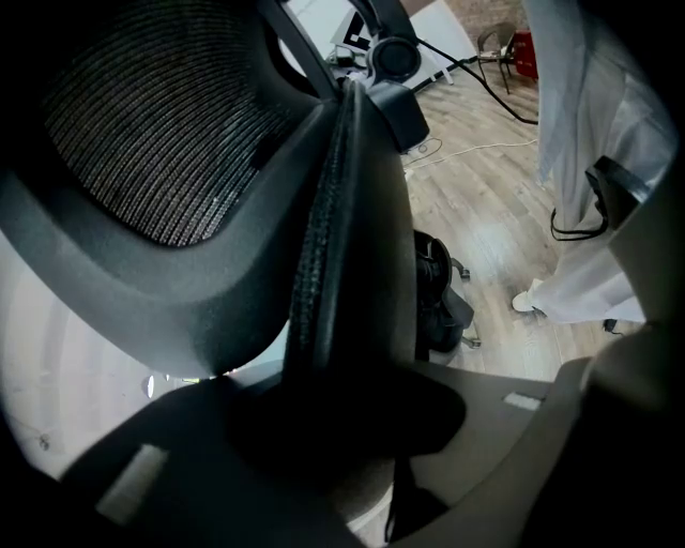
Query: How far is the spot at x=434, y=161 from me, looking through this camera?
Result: 1.162 m
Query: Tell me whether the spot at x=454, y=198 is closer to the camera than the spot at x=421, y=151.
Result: yes
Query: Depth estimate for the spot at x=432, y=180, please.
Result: 1.130 m
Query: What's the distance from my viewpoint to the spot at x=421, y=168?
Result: 1.250 m
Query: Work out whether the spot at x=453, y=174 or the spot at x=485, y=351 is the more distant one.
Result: the spot at x=453, y=174
